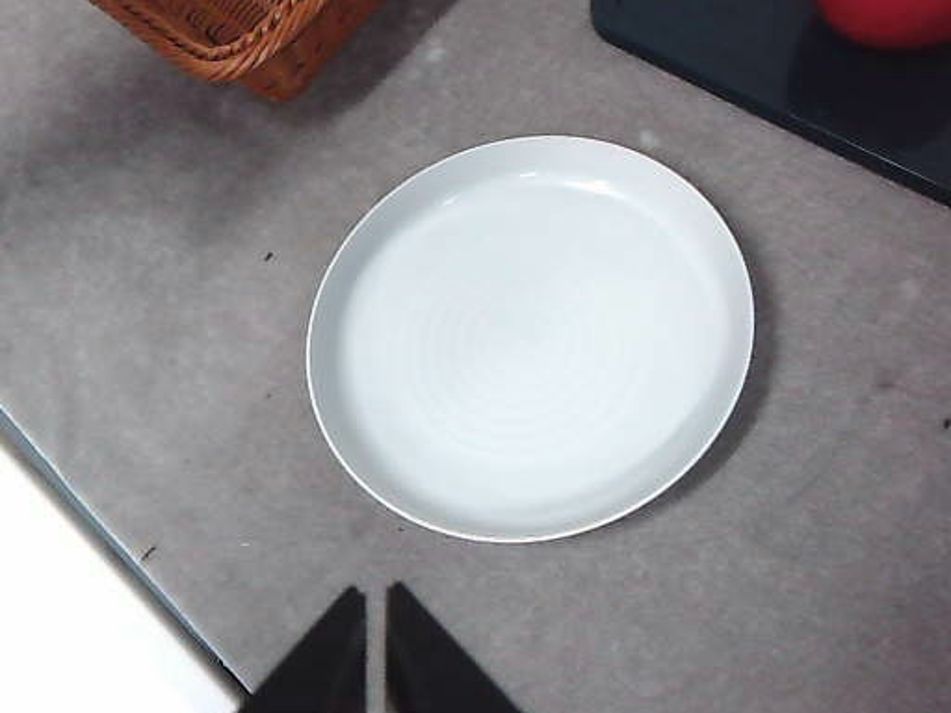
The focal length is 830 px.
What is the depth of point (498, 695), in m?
0.090
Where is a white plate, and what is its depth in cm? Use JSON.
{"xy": [532, 329], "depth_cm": 36.5}
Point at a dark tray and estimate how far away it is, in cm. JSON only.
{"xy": [738, 32], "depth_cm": 38.0}
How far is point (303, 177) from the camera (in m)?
0.438
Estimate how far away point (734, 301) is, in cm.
33.2
